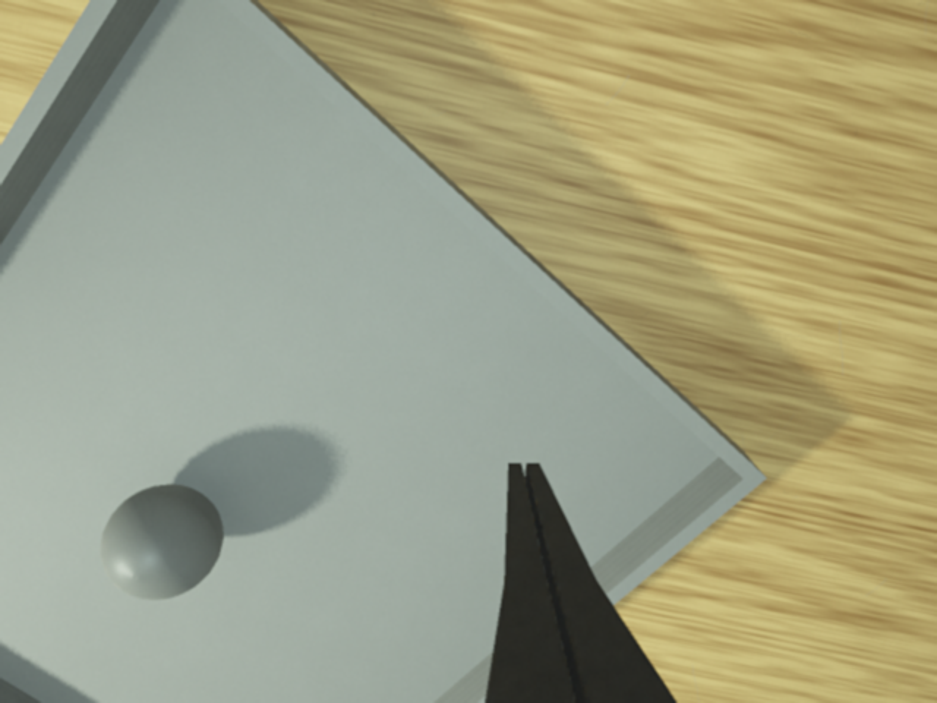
### how far sideways is the tray at (292, 382) from the tool tip
Reply in plain English.
Close to 7.9 cm to the left.

### from the fingertips, is the ball at (161, 542) under 9 cm away
True or false?
False

### What is the point at (882, 299)'s position relative to the fingertips, in the tool frame? Reply in plain English.
Looks like 14.2 cm to the right, 0.6 cm up and 12.3 cm forward.

